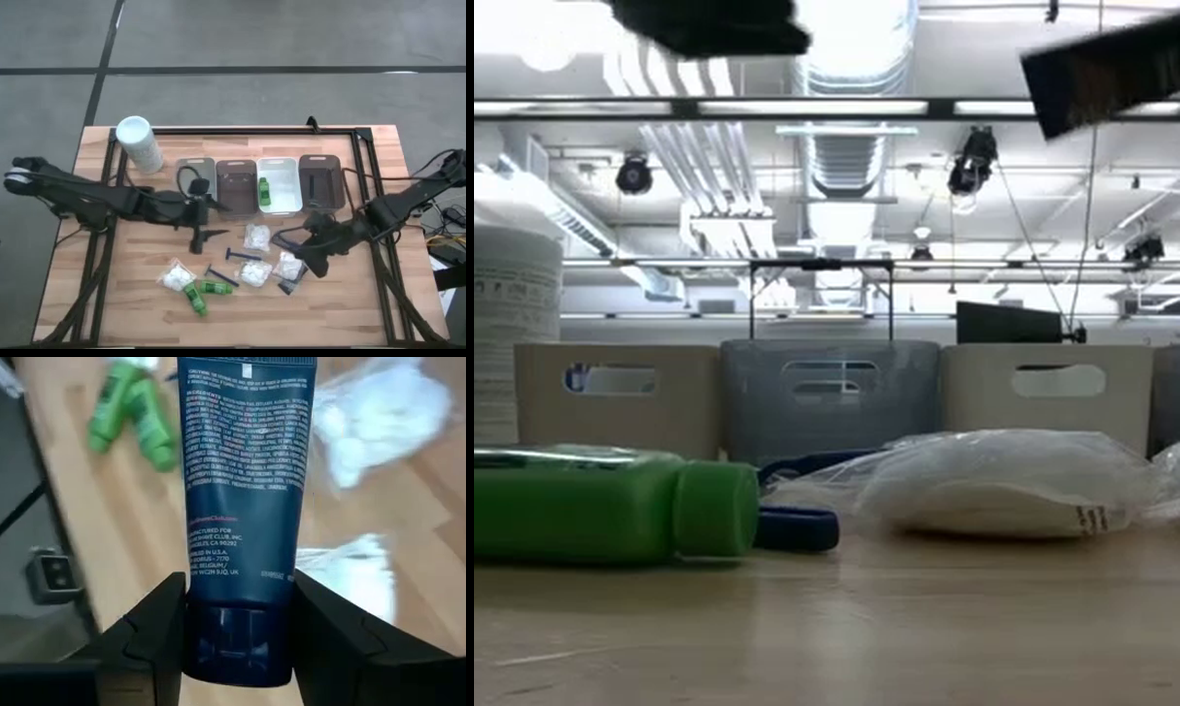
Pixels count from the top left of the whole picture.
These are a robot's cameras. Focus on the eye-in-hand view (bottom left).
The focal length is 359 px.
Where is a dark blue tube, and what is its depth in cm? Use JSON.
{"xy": [240, 465], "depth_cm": 9.3}
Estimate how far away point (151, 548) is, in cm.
35.6
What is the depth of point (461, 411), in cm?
23.9
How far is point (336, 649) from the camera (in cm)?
7.4
